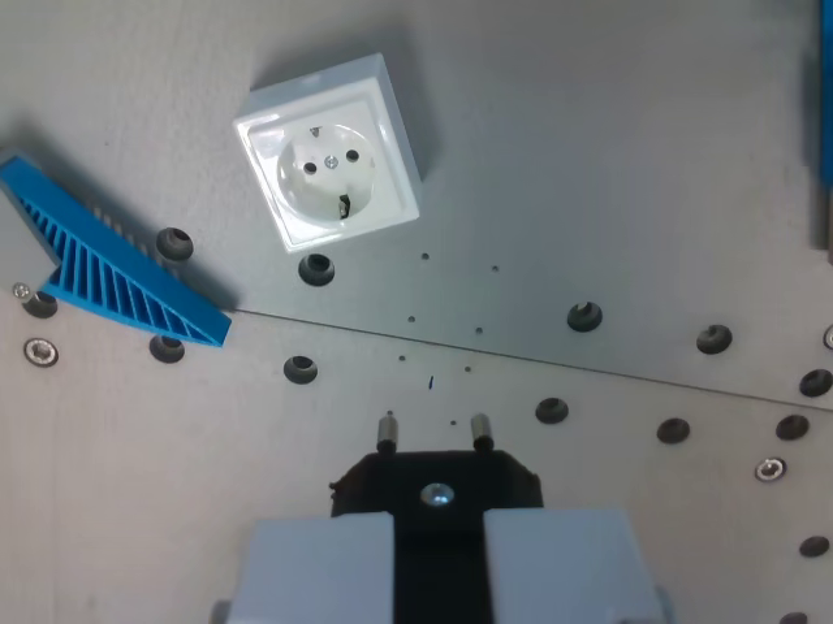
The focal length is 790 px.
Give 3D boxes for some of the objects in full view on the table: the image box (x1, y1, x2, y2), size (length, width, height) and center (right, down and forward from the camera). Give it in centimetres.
white power socket: [234, 55, 420, 252]; [6.1, 6.1, 5.0]; [-3.4, -7.1, 34.1] cm

